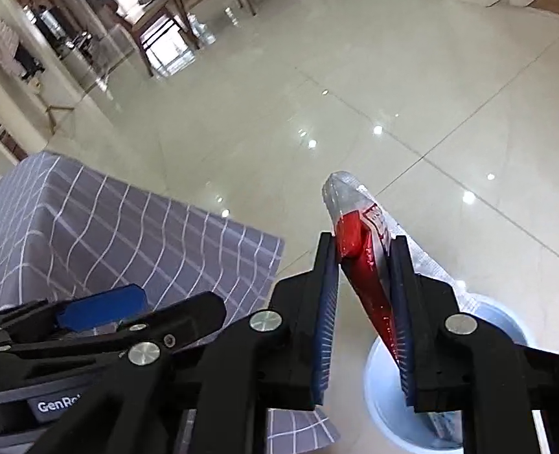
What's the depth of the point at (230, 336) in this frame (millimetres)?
79 mm
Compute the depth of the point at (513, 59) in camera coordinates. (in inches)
40.9 in
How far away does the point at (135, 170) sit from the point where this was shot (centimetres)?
202.7 cm
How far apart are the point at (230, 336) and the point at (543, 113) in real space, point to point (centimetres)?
110.8 cm
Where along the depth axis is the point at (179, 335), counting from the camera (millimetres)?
154 mm
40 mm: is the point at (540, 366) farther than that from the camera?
Yes
